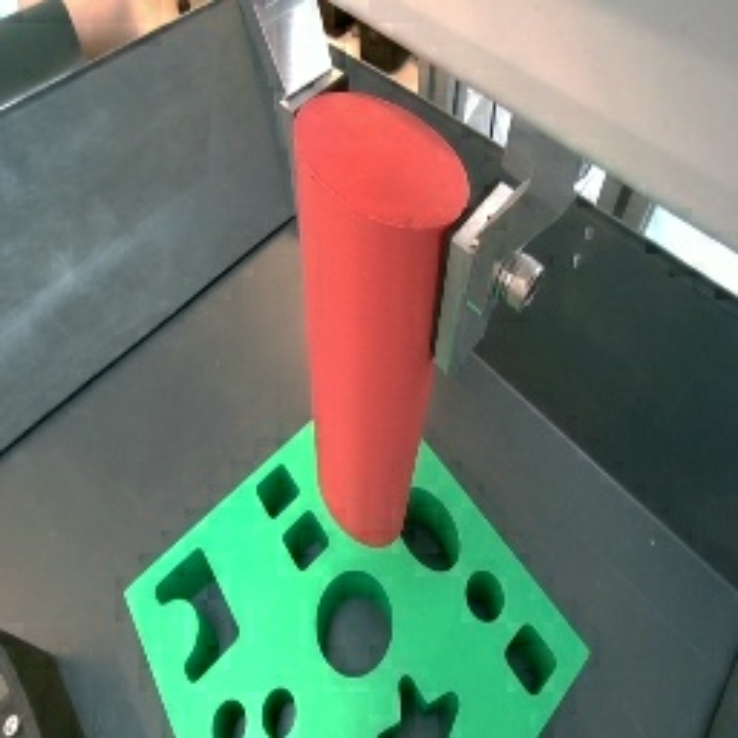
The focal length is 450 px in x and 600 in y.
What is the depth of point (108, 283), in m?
0.48
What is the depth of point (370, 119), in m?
0.13
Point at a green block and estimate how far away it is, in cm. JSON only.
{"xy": [477, 647], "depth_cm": 29.6}
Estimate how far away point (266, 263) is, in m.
0.54
